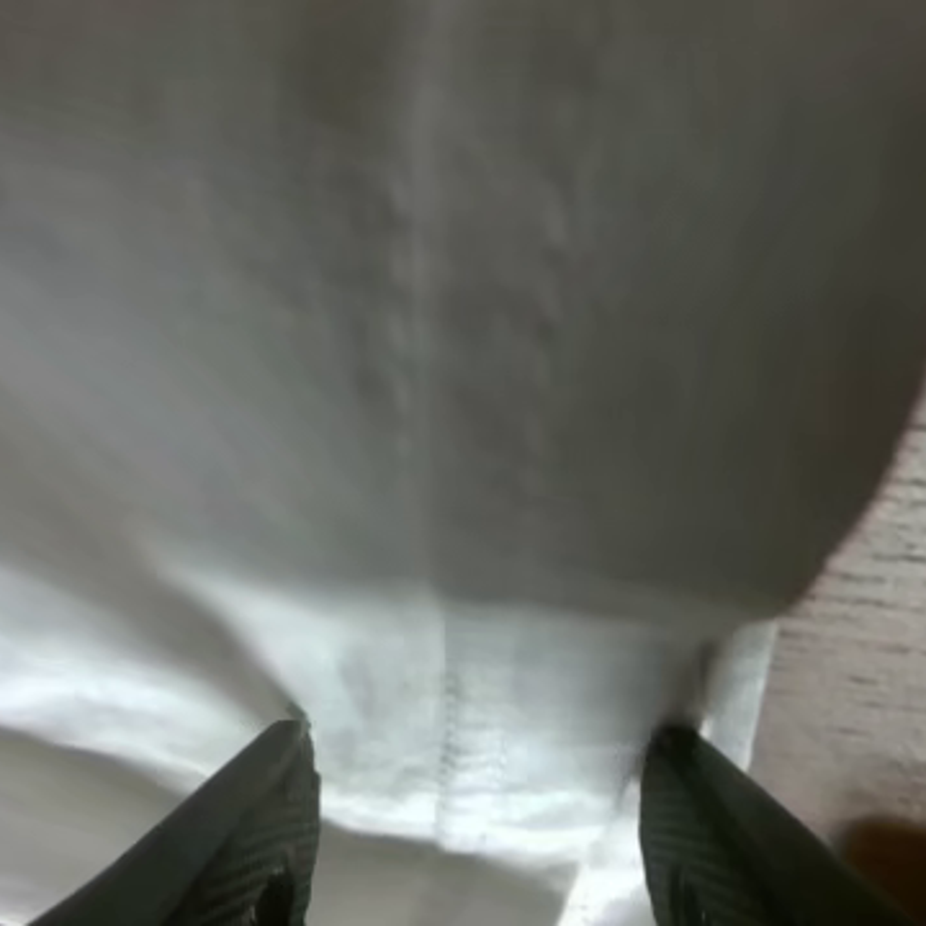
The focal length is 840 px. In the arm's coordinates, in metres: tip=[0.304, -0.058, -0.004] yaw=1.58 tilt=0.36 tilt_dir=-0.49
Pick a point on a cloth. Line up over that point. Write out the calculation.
Cloth: pixel (307, 351)
Where the gripper would land: (482, 741)
Error right in the image ≈ -0.015 m
Error up in the image ≈ 0.052 m
Image right, in the arm's axes = (cos(yaw), sin(yaw)) = (cos(1.58), sin(1.58)) = (-0.009, 1.000)
Image up, in the arm's axes = (-sin(yaw), cos(yaw)) = (-1.000, -0.009)
Move = error right × image right + error up × image up = -0.015 × (-0.009, 1.000) + 0.052 × (-1.000, -0.009) = (-0.052, -0.015) m
New position = tip + move = (0.304, -0.058) + (-0.052, -0.015) = (0.252, -0.073) m
Distance to move = √((-0.052)² + (-0.015)²) = 0.054 m
Lined up to begin with (within 0.02 m)? 0.054 ≥ 0.02, so no
